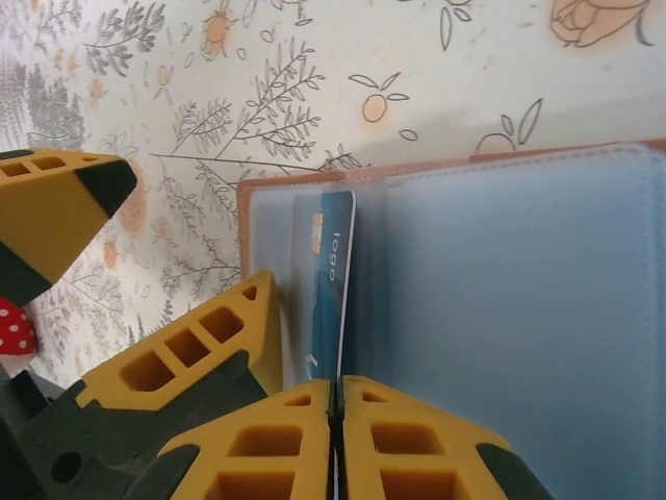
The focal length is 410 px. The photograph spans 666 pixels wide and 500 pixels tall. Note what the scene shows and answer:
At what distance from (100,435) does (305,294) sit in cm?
6.9

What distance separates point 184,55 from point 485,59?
0.14 metres

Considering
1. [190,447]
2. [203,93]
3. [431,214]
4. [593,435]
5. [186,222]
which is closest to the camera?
[190,447]

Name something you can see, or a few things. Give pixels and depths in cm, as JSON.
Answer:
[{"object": "tan-brown card holder", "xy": [541, 156], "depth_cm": 9.2}]

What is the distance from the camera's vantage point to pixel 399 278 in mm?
118

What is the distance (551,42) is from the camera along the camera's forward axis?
8.8cm

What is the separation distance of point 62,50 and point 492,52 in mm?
318

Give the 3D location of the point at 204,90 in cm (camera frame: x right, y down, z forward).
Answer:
(-5.7, -7.0, 17.9)

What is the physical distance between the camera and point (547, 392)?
9.1 centimetres

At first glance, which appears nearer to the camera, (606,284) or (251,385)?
(606,284)

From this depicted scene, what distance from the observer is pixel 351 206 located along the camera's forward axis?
12.0 centimetres

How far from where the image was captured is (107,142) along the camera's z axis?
257 millimetres

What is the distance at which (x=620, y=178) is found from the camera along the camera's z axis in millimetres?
80

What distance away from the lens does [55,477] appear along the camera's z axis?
8.4cm

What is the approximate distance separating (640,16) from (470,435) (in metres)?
0.08

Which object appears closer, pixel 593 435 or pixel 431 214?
pixel 593 435

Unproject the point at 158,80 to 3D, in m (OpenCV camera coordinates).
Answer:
(-0.088, -0.085, 0.204)

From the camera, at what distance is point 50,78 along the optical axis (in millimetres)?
317
